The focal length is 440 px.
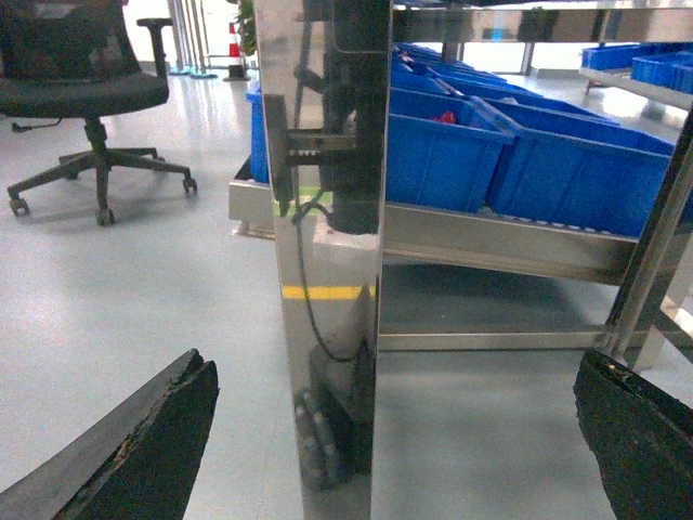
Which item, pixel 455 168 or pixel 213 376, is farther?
pixel 455 168

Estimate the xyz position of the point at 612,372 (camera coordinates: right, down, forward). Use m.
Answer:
(0.053, 0.021, 0.089)

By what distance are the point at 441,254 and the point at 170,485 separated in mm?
804

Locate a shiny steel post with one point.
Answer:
[330,271]

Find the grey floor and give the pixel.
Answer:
[130, 315]

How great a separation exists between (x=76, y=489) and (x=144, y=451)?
1.1 centimetres

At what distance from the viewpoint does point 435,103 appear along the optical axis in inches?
41.57

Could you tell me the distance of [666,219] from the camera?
2.442 feet

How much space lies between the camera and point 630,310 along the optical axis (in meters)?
0.839

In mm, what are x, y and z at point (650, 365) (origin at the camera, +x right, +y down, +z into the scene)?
(639, 209, 931)

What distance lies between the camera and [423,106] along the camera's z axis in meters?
1.061

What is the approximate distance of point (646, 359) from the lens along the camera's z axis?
839 millimetres

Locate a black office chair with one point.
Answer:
(76, 77)

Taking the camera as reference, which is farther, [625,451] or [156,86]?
[156,86]

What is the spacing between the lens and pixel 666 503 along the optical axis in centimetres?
7.4

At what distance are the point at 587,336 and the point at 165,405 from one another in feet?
3.249

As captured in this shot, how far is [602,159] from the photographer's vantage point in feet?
2.663

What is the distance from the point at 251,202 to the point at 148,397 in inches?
29.25

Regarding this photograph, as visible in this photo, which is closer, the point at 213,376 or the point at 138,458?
the point at 138,458

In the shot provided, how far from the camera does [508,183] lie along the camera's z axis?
835 millimetres
